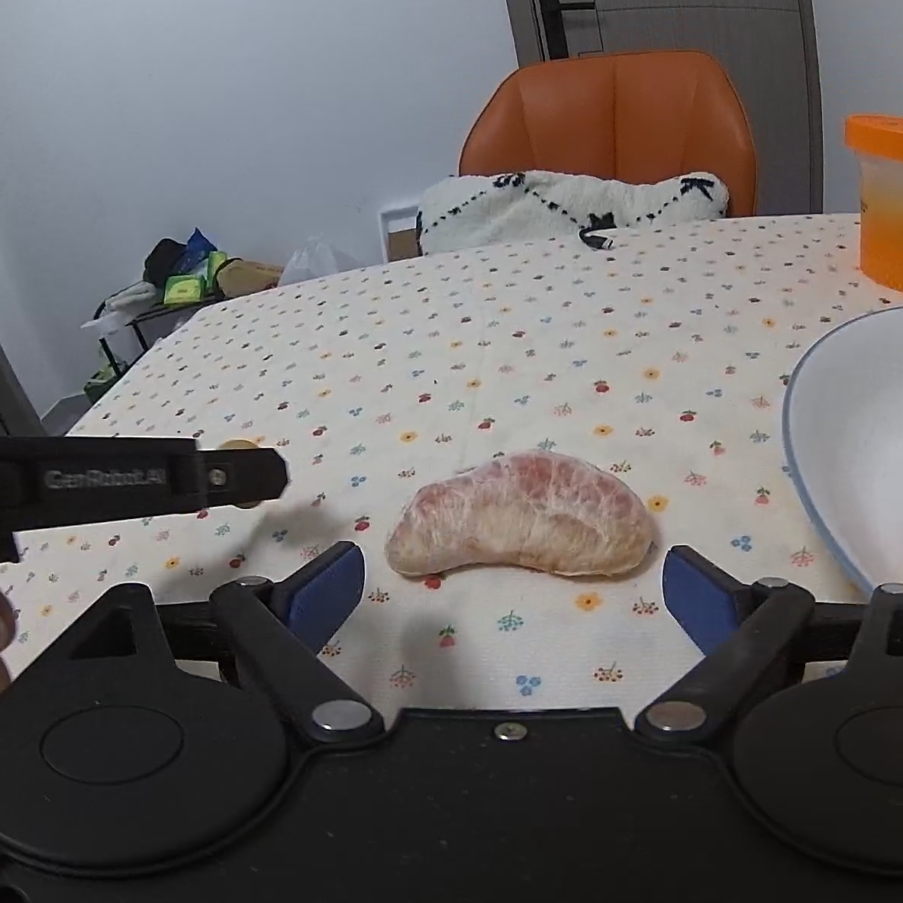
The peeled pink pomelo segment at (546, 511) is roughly 4 cm across.
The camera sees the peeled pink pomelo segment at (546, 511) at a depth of 18 cm.
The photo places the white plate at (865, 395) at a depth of 19 cm.
